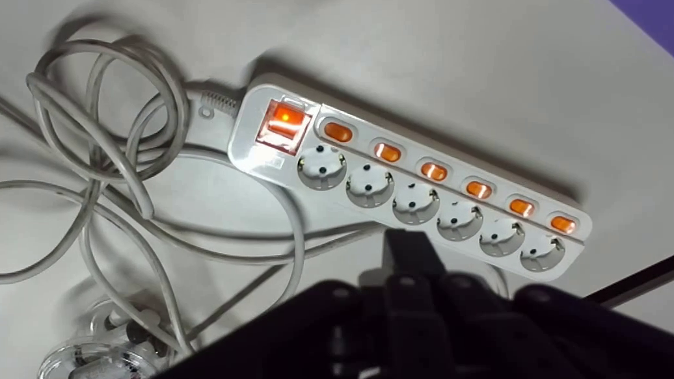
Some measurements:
Seen from the camera, the white power strip @ column 456, row 182 lies at a depth of 39.1 centimetres.
In camera coordinates, the point at column 237, row 216 has a depth of 43.4 centimetres.
The point at column 183, row 179 sits 41.5 centimetres from the camera.
